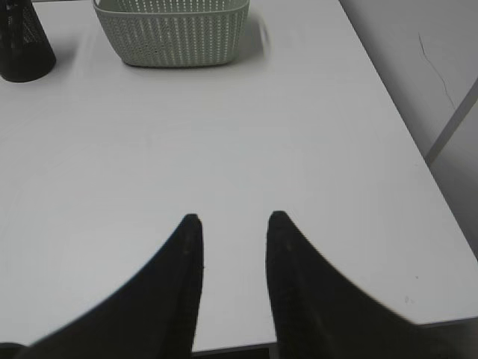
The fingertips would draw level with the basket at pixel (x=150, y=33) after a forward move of 398 mm.
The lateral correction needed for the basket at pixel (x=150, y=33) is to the left.
